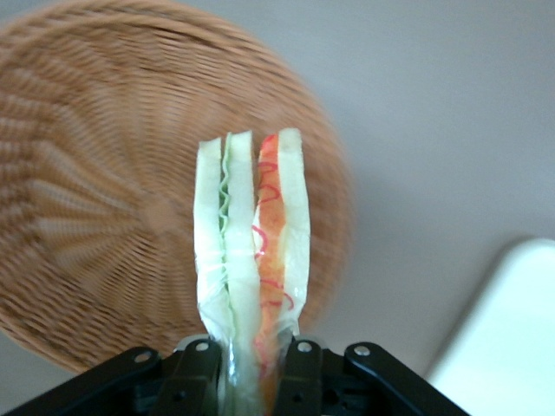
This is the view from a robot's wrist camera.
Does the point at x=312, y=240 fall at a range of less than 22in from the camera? yes
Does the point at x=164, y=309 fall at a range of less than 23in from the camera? yes
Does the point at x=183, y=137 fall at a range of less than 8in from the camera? no
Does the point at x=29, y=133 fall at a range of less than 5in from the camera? no
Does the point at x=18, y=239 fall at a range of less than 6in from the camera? no
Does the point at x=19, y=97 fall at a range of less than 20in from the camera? yes
